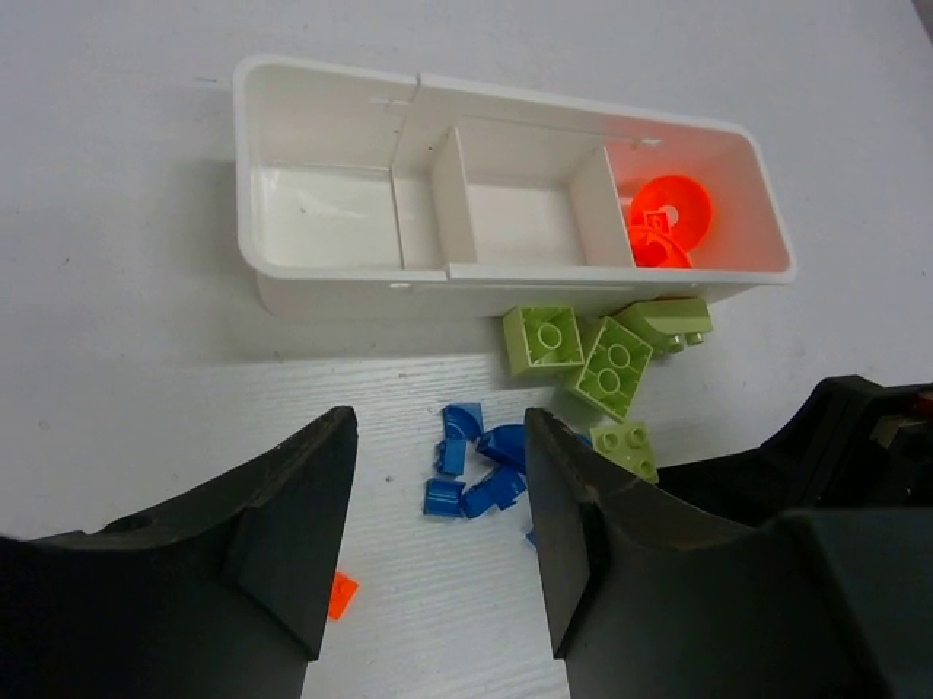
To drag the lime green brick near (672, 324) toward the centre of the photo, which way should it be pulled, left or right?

left

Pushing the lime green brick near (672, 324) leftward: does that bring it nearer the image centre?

yes

